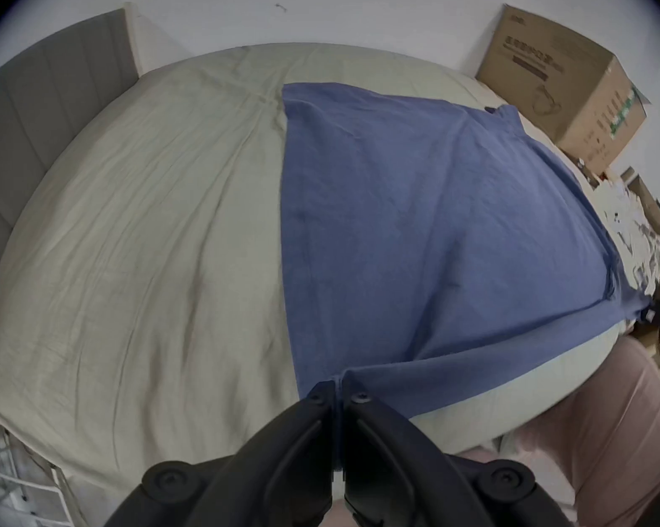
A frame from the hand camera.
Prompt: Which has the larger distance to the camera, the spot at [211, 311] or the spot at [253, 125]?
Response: The spot at [253, 125]

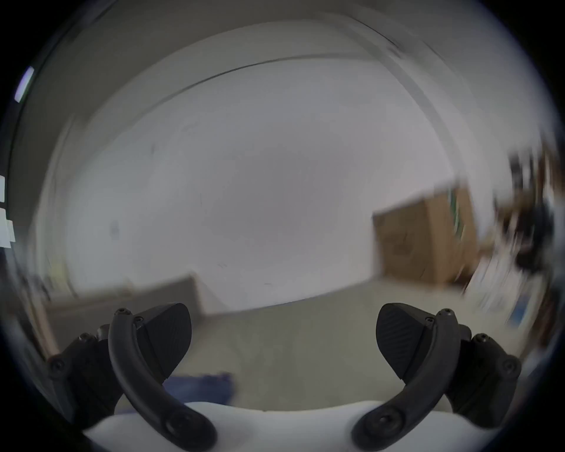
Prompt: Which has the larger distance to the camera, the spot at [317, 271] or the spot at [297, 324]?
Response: The spot at [317, 271]

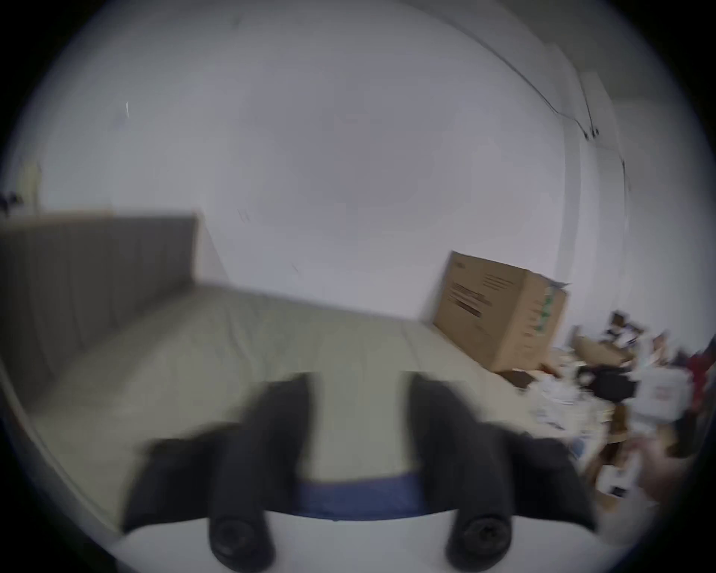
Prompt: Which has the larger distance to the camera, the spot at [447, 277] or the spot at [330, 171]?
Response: The spot at [447, 277]

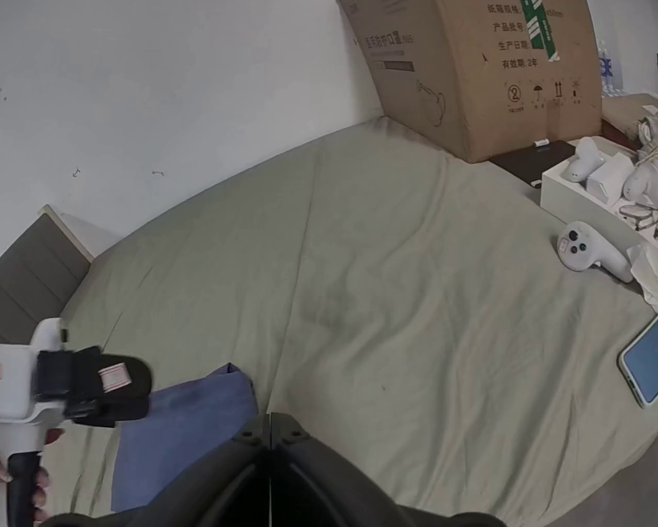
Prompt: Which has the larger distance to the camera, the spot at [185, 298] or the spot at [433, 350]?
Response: The spot at [185, 298]

